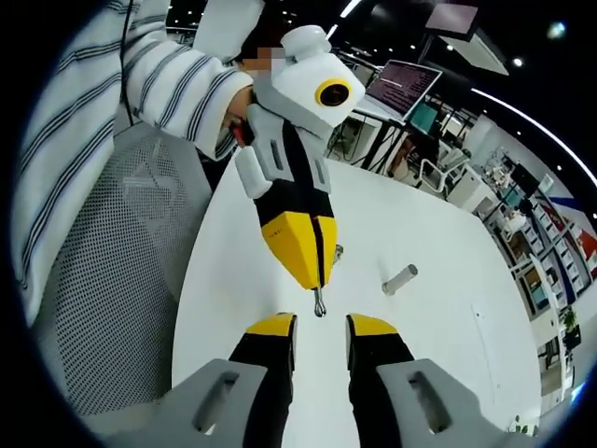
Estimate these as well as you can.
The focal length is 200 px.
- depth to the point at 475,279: 408mm
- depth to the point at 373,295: 282mm
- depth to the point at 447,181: 2765mm
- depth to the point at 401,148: 1958mm
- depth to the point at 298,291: 251mm
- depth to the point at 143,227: 175mm
